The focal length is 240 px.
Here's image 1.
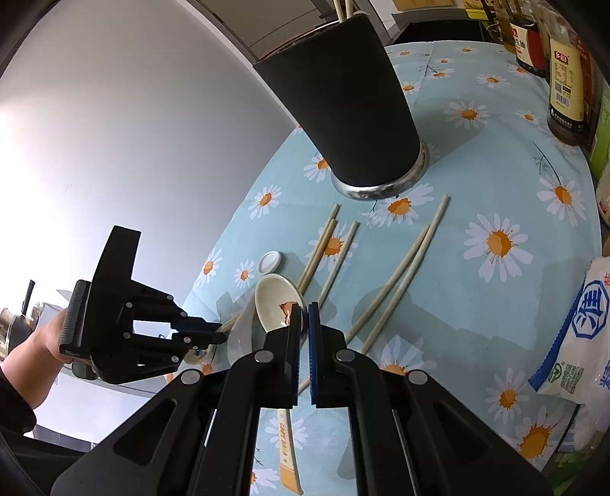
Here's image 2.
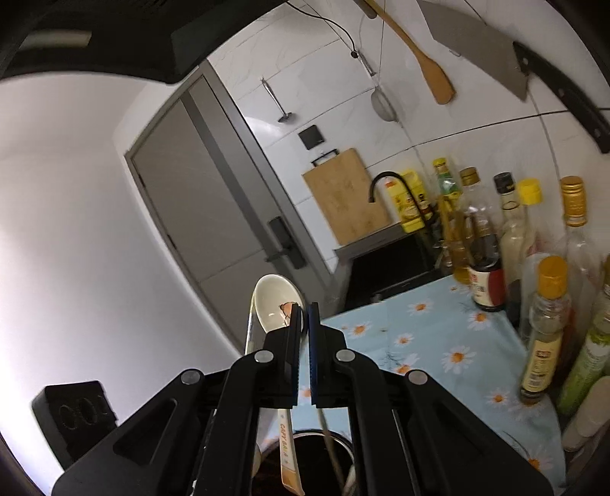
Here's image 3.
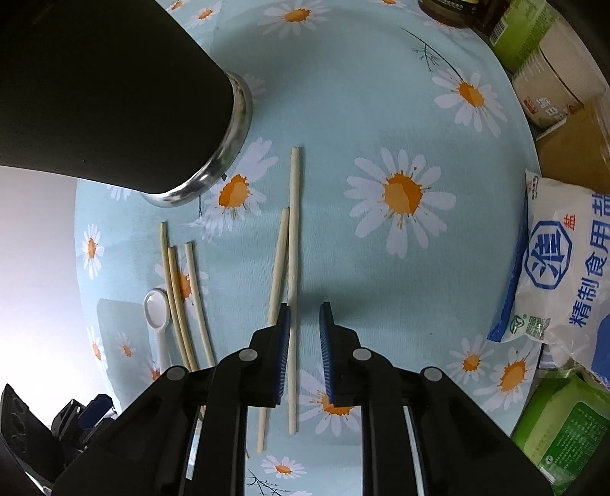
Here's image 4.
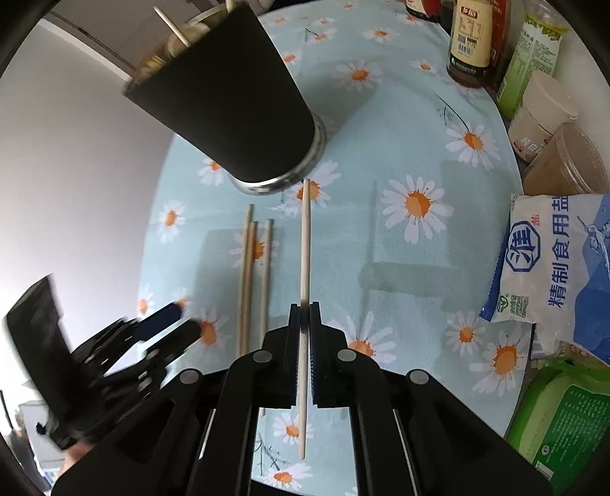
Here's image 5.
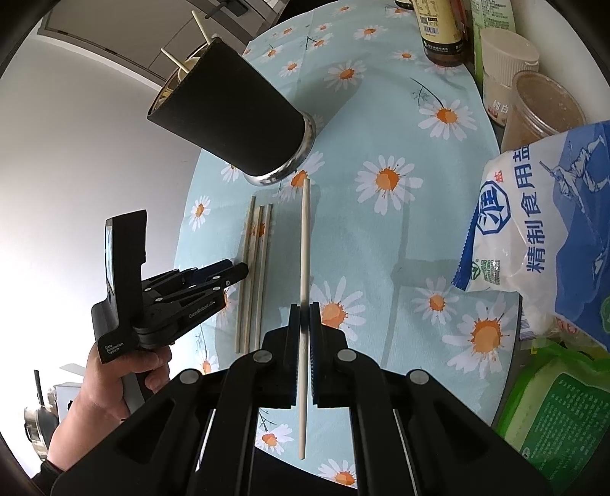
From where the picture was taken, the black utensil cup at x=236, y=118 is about nineteen centimetres away.
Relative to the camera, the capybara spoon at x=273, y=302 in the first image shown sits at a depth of fifteen centimetres.
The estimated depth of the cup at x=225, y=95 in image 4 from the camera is twelve centimetres.
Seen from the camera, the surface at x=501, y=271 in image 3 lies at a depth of eleven centimetres.
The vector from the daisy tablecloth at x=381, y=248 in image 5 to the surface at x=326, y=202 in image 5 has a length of seven centimetres.
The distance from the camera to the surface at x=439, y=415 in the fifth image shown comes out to five centimetres.
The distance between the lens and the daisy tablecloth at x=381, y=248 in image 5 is nineteen centimetres.
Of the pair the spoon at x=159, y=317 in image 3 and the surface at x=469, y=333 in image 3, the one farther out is the spoon at x=159, y=317 in image 3.
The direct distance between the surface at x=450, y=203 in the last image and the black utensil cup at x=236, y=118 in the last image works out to twenty centimetres.
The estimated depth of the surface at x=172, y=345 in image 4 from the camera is fifteen centimetres.
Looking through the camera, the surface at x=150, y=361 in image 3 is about sixteen centimetres away.
